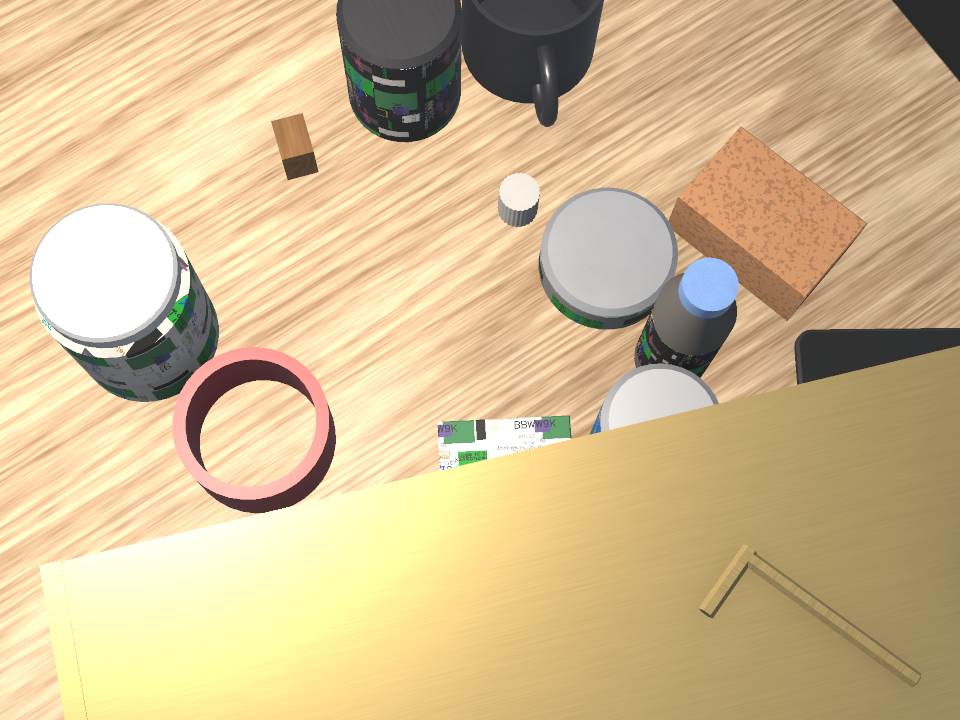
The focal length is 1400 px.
Camera-to-can near (x=402, y=64) range?
Options: 0.252 m | 0.814 m | 0.140 m | 0.453 m
0.814 m
I want to know how far the box near (x=765, y=222) is from the camera.
Options: 3.179 m | 0.854 m | 1.647 m
0.854 m
How far into the scene is the point at (x=414, y=362), counting from the camera?
Options: 0.878 m | 3.982 m | 1.870 m
0.878 m
Give the depth of the hex key near (x=809, y=605) relative to the camera.
Options: 1.374 m | 2.253 m | 0.838 m | 0.511 m
0.511 m
In this picture, how far from the camera is the point at (x=288, y=173)?
Options: 0.234 m | 0.900 m | 0.119 m | 0.459 m
0.900 m
Estimate how far from the lens the point at (x=790, y=190) is.
Options: 0.511 m | 0.860 m
0.860 m
